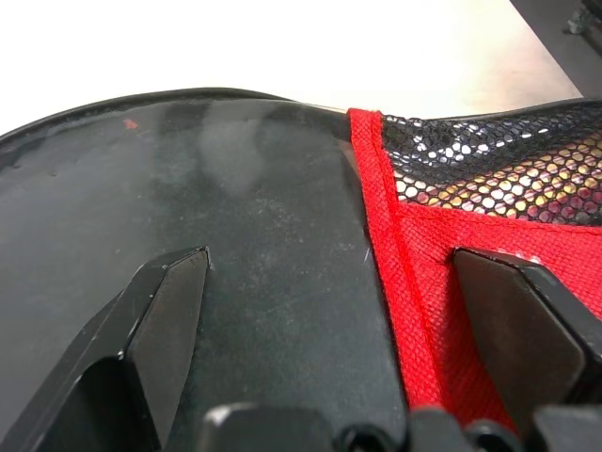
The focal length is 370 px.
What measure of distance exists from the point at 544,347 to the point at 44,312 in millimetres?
118

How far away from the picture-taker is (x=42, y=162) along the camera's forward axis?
12.6 cm

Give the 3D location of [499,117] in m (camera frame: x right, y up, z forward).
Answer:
(0.071, 0.040, 0.131)

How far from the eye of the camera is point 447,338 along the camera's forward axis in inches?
3.68

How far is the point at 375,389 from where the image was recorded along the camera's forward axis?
0.288ft

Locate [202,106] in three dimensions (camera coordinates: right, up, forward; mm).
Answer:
(-37, 46, 140)

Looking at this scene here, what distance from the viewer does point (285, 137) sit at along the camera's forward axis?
0.134 metres

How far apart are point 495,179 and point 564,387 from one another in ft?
0.246

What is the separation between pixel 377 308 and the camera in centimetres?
9.8

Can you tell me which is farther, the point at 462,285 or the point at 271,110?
the point at 271,110

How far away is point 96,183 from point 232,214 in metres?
0.048

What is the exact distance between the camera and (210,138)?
0.133m

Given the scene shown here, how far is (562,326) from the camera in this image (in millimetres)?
63

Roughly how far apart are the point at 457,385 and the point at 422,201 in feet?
0.176

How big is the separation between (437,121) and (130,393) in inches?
4.71

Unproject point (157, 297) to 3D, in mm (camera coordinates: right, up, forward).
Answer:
(-27, -13, 70)

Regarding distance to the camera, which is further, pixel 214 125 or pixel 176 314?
pixel 214 125

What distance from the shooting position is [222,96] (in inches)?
5.72

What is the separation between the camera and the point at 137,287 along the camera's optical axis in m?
0.073

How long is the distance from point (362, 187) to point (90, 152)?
0.313 feet

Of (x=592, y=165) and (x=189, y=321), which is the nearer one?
(x=189, y=321)
